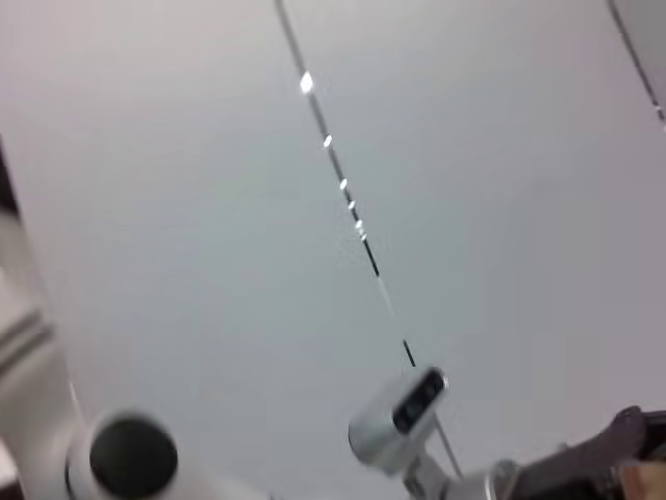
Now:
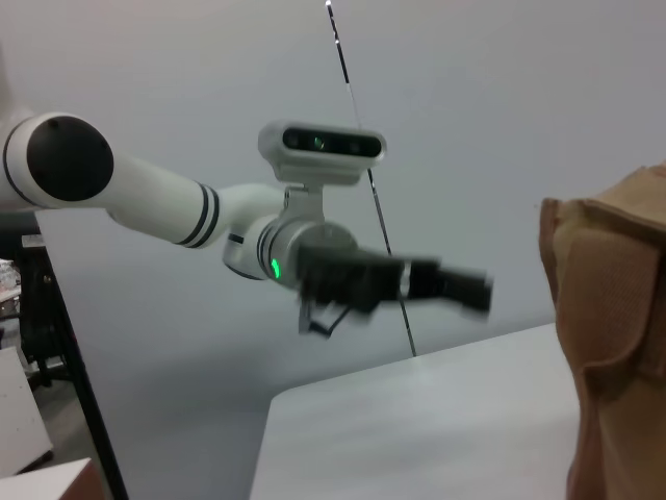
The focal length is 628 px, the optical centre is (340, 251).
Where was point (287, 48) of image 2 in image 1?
[331, 277]
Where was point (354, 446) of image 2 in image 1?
out of view
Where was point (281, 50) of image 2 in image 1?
[325, 280]
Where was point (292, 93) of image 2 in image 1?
[340, 317]
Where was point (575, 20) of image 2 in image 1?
[602, 220]
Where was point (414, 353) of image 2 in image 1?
out of view
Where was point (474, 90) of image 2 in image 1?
[515, 295]
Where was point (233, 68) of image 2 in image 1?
[282, 301]
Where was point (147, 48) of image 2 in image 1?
[203, 293]
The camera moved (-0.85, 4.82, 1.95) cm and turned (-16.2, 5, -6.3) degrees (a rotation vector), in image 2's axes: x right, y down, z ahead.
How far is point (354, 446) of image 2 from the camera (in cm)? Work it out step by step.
In image 1: out of view, so can't triangulate
Estimated depth ≈ 62.5 cm
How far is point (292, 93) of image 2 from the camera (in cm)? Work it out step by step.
In image 1: (340, 317)
Lens distortion: small
Corrected for the turn = (340, 317) rotated by (16.2, -5, 6.3) degrees = (287, 135)
Parallax in y = 135 - 93 = 42 px
Pixels from centre = 135 - 251 = -116 px
Depth = (focal length · move down - pixels from centre · move ahead) / parallax = (628 · 4.82 - (-116) · 1.95) / 42 = (3026.96 - (-226.2)) / 42 = 3253.16 / 42 = 77.5 cm
